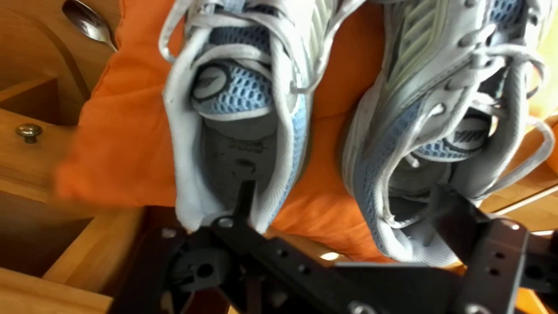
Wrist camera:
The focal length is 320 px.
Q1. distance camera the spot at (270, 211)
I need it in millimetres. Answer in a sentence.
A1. In this image, the depth of the spot at (270, 211) is roughly 176 mm.

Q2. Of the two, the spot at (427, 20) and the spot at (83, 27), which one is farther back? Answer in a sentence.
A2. Between the spot at (427, 20) and the spot at (83, 27), the one lying at greater depth is the spot at (83, 27).

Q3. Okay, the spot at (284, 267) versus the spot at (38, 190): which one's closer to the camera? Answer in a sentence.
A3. Between the spot at (284, 267) and the spot at (38, 190), the one closer to the camera is the spot at (284, 267).

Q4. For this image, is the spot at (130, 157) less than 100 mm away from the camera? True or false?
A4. False

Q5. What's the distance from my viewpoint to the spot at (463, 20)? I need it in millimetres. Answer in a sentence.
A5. In camera coordinates, the spot at (463, 20) has a depth of 139 mm.

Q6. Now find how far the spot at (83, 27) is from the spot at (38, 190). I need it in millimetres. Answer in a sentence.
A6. As the crow flies, the spot at (38, 190) to the spot at (83, 27) is 255 mm.

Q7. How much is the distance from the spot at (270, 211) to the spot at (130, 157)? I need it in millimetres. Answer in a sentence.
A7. The vector from the spot at (270, 211) to the spot at (130, 157) has a length of 151 mm.

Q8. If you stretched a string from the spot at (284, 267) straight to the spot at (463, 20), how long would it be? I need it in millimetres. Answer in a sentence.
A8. The spot at (284, 267) and the spot at (463, 20) are 131 mm apart.

